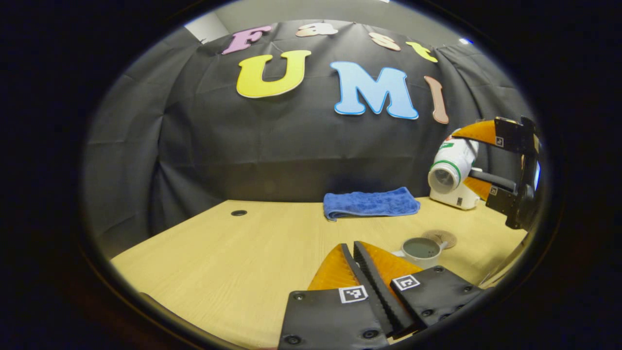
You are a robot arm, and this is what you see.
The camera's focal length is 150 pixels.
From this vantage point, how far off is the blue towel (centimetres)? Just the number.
47.9
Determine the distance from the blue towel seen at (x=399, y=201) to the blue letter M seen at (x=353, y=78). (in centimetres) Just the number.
61.0
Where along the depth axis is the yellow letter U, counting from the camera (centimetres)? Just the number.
52.2
